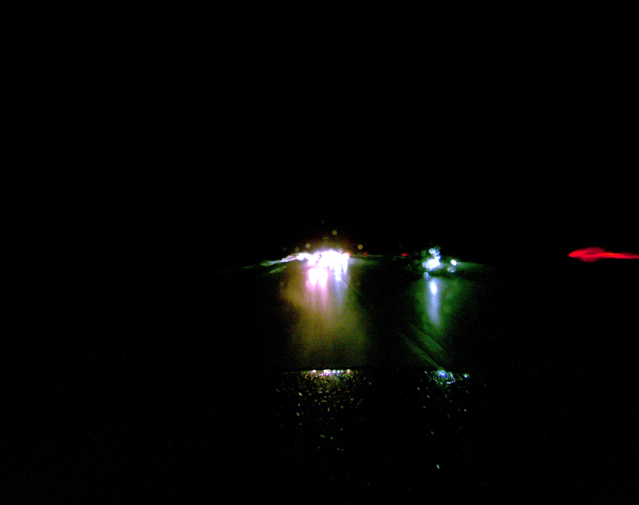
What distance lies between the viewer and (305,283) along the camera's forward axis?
12.4m

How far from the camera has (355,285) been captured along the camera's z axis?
1127 cm

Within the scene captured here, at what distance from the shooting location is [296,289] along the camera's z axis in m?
10.7

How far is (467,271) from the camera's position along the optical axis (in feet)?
52.8

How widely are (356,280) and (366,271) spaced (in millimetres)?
6209

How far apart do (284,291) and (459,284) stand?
26.6 feet

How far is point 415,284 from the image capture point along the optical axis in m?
11.0

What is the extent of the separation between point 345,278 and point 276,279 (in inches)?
183

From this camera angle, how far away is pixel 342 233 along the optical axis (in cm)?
7660

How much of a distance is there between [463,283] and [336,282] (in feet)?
20.0

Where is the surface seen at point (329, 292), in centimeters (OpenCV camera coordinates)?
(40, 160, 959)

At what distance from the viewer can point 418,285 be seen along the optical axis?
10.4 meters

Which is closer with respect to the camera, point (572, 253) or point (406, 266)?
point (406, 266)

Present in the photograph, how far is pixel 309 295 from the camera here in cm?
905

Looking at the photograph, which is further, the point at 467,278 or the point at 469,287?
the point at 467,278

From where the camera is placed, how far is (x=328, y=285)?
11389 millimetres

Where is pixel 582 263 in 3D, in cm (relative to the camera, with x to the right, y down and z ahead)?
(1414, 48, 1212)

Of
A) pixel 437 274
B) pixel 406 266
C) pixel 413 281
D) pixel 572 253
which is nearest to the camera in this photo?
pixel 413 281

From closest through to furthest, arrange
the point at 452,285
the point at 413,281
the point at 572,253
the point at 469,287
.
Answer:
1. the point at 469,287
2. the point at 452,285
3. the point at 413,281
4. the point at 572,253

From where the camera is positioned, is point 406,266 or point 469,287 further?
point 406,266

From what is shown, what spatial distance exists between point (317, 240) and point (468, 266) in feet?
194

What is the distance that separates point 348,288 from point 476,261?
1627 centimetres

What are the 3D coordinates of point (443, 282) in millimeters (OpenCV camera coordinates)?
(6192, 1375, 11308)
